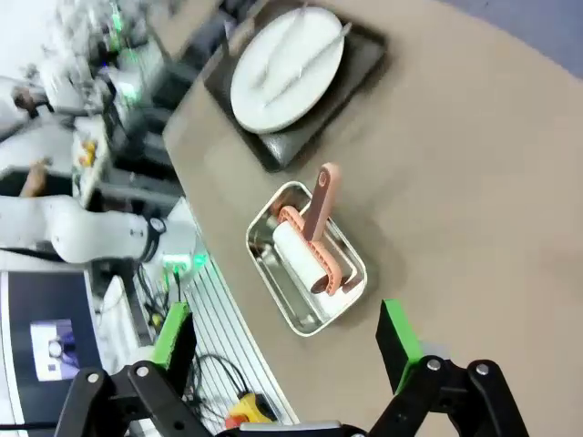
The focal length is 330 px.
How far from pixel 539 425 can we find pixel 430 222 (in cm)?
28.0

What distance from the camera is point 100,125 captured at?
1701 millimetres

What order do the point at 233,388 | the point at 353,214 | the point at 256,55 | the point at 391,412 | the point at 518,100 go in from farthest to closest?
the point at 233,388 → the point at 256,55 → the point at 353,214 → the point at 518,100 → the point at 391,412

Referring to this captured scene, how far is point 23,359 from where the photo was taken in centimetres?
70.9

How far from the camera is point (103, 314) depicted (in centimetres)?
113.9

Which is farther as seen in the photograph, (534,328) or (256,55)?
(256,55)

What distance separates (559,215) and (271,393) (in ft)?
2.060

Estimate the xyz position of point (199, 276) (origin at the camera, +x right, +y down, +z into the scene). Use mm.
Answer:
(-250, 140, 855)

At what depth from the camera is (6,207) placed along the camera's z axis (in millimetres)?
508

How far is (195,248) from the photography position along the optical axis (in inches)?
33.99

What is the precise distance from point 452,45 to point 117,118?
5.684ft

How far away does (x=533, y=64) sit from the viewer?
297 mm

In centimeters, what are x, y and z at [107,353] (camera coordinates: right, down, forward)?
(-71.7, 50.4, 107.9)

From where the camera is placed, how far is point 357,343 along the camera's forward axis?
40.0cm

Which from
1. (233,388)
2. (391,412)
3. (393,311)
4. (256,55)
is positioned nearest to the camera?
(391,412)

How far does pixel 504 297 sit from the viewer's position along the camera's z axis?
0.299 m

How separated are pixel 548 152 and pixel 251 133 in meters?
0.472

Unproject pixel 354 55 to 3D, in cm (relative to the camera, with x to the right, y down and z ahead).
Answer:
(9.8, -26.7, 47.0)

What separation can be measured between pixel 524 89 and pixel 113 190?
2.101 metres

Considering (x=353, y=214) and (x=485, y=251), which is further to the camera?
(x=353, y=214)

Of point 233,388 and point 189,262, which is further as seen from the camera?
point 189,262

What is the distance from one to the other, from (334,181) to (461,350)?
236 mm

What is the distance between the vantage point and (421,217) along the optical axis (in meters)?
0.375
